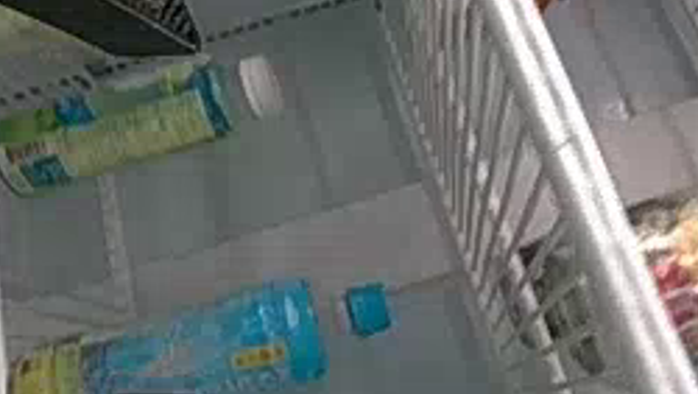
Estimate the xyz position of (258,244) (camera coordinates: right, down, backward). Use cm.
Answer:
(-7.6, 4.1, -53.6)

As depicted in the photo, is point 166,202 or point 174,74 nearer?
point 174,74

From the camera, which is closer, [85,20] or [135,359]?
[85,20]

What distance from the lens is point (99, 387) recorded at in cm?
33.5

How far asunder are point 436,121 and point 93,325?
0.329m

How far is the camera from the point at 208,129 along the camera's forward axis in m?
0.403

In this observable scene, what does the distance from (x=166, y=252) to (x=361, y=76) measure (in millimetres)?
238

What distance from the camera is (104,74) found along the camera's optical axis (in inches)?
23.04

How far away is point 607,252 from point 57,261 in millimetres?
499

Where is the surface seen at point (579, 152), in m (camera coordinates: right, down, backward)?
(0.064, -0.012, -0.162)

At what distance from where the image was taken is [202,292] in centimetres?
53.1

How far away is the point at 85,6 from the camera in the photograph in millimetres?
152

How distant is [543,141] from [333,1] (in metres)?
0.453

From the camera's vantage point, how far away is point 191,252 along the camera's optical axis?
549mm

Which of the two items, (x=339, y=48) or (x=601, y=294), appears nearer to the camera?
(x=601, y=294)

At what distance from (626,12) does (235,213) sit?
0.424m

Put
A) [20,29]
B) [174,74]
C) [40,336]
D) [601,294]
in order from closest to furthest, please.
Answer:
[601,294], [20,29], [174,74], [40,336]

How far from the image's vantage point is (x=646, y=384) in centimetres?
14.1

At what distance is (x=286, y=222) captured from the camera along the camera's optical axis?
0.552 meters

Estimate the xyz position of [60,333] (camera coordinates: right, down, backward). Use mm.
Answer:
(-236, 113, -523)

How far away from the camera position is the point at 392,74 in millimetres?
571

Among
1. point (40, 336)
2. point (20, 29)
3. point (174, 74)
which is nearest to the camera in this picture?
point (20, 29)

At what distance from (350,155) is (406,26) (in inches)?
5.98
